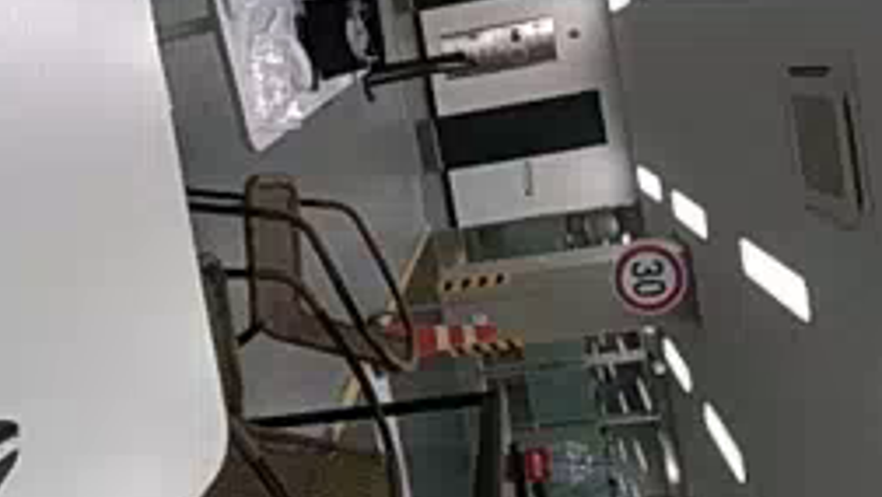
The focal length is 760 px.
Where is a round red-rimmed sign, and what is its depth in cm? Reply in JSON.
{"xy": [652, 274], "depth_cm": 466.9}
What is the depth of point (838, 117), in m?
3.698
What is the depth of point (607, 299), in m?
7.784
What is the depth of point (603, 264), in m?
7.771
